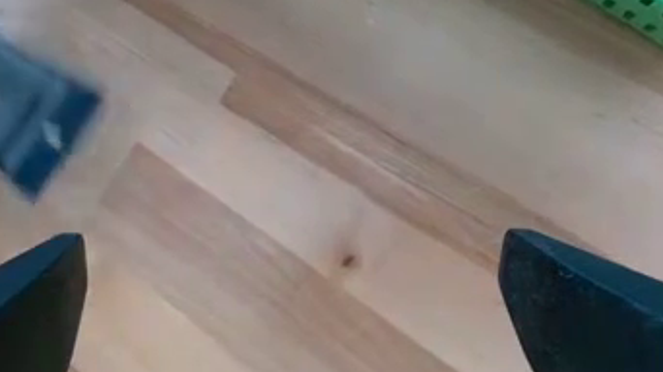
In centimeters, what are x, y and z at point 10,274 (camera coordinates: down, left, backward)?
(1.2, 4.4, -8.2)

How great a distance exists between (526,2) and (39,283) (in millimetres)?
194

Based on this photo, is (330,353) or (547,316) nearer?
(547,316)

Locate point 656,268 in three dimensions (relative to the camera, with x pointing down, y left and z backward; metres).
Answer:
(0.026, -0.102, -0.216)

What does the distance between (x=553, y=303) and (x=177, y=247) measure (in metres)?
0.167

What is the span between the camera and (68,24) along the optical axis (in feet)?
0.814

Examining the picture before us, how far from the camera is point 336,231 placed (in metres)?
0.230

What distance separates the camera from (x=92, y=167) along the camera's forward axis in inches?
9.58

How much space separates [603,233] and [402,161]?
0.225 ft

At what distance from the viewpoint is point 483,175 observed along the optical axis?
0.736ft

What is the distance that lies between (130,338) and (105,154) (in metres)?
0.073

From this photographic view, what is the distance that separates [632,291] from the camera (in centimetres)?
8.6

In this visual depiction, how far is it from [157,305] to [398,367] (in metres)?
0.091

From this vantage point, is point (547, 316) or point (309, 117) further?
point (309, 117)

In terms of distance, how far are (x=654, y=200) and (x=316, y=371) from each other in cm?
12.5

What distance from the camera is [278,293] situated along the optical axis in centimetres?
23.1

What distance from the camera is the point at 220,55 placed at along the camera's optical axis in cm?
23.9

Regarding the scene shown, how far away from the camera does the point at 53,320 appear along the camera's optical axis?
0.087 meters

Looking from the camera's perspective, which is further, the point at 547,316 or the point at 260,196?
the point at 260,196

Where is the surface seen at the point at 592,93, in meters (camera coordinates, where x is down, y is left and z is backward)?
(-0.031, -0.086, -0.221)

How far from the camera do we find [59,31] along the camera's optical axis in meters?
0.249
